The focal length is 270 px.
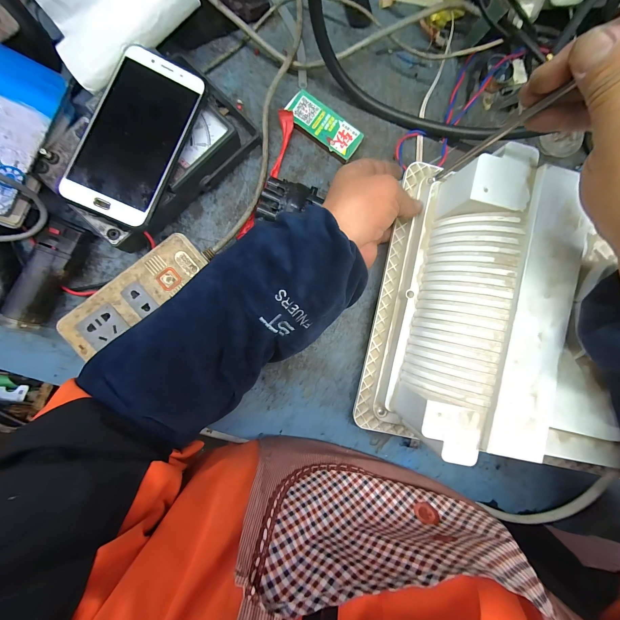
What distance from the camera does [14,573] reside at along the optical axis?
0.117m

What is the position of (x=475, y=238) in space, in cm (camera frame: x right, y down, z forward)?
(14.3, -6.2, 23.3)

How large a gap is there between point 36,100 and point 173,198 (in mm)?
140

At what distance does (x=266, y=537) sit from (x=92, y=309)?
245 mm

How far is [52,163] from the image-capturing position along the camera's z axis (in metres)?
0.251

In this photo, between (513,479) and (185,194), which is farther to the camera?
(513,479)

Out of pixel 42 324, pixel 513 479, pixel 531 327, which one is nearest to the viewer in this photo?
pixel 531 327

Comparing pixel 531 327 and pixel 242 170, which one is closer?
pixel 531 327

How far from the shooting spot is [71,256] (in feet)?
0.881

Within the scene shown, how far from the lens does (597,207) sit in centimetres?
14.9

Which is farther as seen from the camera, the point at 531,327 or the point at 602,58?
the point at 531,327

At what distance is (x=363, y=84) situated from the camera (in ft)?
1.057

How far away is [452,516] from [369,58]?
47.2 cm

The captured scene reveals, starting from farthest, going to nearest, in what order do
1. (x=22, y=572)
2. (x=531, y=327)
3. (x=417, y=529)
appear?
(x=531, y=327) → (x=417, y=529) → (x=22, y=572)

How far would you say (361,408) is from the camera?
294mm

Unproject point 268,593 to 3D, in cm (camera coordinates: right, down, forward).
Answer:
(-2.1, 14.3, 13.5)

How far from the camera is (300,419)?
1.002 feet

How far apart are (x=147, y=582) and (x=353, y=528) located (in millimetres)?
121

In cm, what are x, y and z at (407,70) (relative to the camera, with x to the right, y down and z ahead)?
(11.9, -29.2, 32.8)

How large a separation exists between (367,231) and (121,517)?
0.246 meters

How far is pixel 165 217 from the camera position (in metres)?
0.273

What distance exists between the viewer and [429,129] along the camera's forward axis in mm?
323

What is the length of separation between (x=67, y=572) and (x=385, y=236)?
33.7 cm
